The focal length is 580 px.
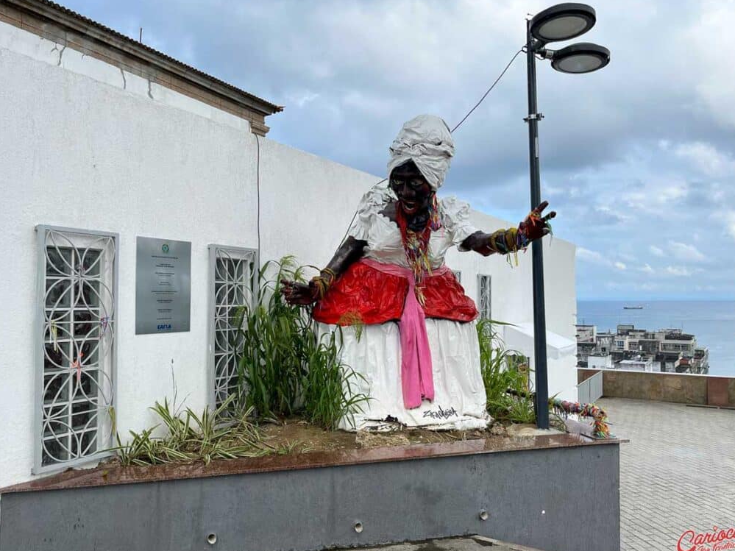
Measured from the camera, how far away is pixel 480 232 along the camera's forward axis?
4123mm

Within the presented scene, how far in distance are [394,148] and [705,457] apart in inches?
218

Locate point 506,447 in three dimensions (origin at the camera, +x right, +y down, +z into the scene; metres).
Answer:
(0.86, 1.07, 3.59)

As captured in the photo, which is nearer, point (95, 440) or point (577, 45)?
point (95, 440)

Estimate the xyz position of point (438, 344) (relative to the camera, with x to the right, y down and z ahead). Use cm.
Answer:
(51, 49, 413)

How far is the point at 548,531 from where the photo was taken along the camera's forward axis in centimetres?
365

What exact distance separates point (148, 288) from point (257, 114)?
10.3m

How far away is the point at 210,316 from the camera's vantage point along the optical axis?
153 inches

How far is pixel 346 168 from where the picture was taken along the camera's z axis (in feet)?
18.7

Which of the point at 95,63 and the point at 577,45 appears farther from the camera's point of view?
the point at 95,63

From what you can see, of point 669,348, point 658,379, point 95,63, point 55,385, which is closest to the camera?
point 55,385

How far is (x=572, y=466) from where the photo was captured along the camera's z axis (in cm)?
372

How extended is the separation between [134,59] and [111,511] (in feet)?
29.8

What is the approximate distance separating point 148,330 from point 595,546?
3131 millimetres

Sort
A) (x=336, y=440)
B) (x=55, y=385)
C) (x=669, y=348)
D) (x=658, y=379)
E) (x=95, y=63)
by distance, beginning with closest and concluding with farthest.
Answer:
1. (x=55, y=385)
2. (x=336, y=440)
3. (x=95, y=63)
4. (x=658, y=379)
5. (x=669, y=348)

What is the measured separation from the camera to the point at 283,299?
458 centimetres

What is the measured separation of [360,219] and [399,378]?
3.77 ft

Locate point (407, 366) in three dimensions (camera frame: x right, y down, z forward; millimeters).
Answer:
(273, 627, 3984)

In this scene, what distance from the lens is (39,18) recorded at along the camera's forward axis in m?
8.36

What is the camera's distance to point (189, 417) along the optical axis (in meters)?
3.57

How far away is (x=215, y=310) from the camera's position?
3.92 metres

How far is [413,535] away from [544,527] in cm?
90
